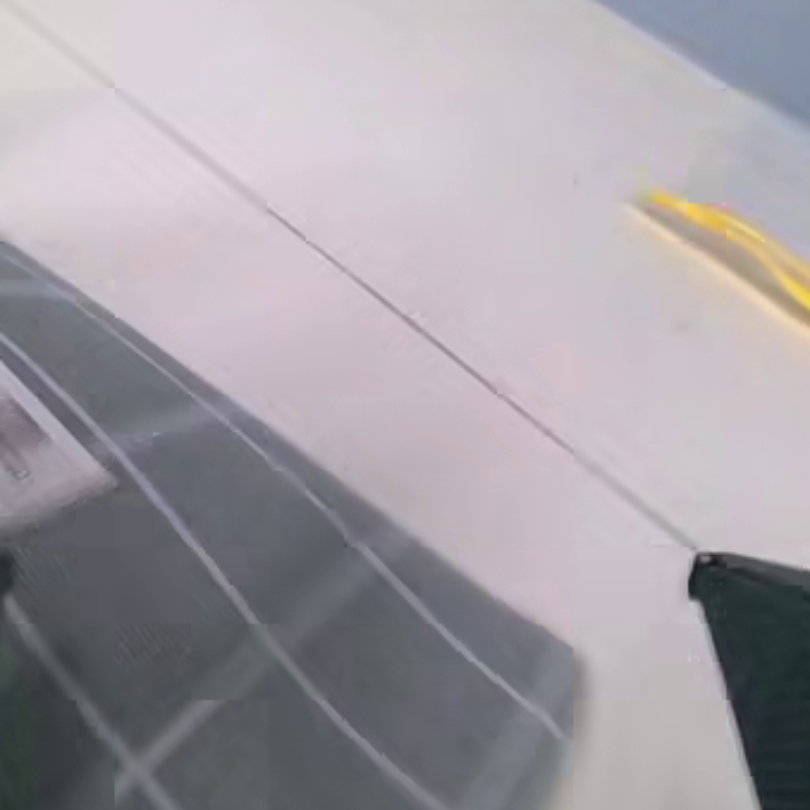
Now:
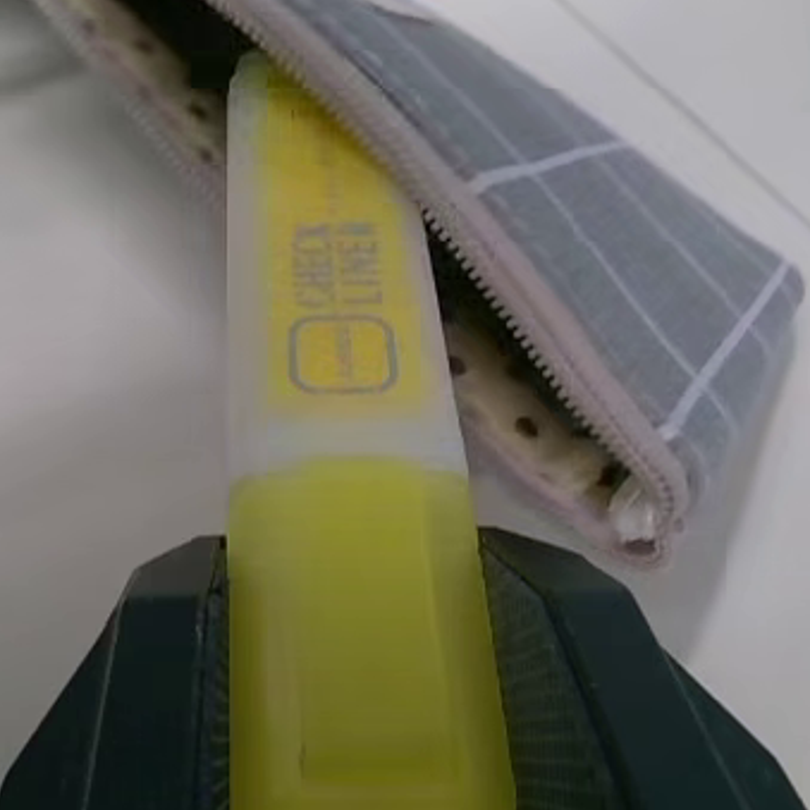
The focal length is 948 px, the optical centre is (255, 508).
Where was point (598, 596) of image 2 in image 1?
on the gripper
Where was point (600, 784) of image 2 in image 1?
on the gripper
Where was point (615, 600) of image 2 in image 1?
on the gripper
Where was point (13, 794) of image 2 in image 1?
on the gripper
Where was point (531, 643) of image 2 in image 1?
on the gripper
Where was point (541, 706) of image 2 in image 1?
on the gripper
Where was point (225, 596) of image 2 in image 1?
on the gripper
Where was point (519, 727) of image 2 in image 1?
on the gripper
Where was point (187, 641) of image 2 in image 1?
on the gripper
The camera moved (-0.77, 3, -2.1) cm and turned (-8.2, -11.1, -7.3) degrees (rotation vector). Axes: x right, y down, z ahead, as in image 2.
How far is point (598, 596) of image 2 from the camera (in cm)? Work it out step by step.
Match in image 1: it moves with the camera, so can't triangulate
Depth by eye ≈ 7.7 cm
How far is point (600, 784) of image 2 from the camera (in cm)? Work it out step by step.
Match in image 1: it moves with the camera, so can't triangulate
Depth by eye ≈ 6.2 cm
